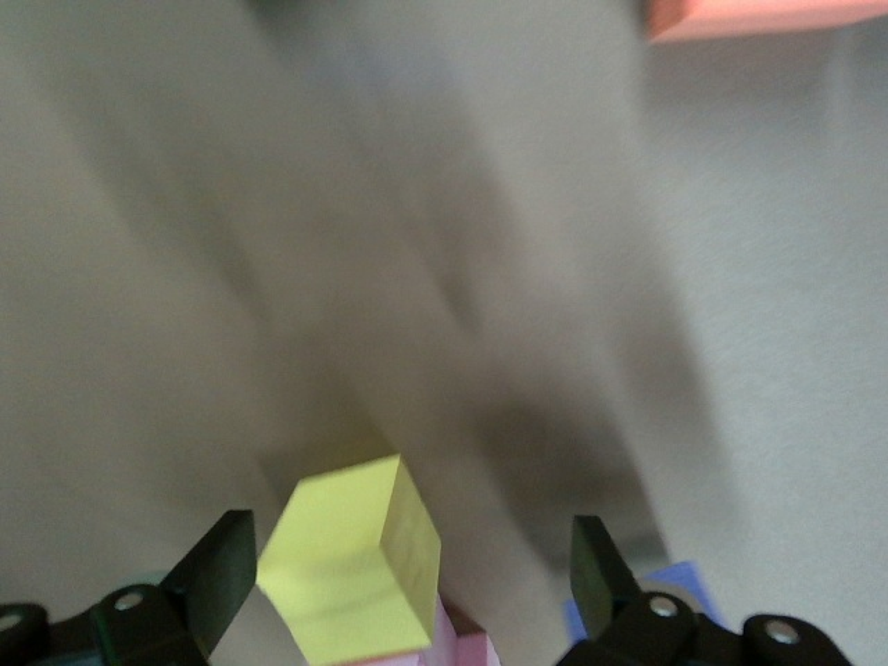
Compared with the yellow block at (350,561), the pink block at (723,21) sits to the right in the photo.
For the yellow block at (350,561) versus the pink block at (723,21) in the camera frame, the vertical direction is down.
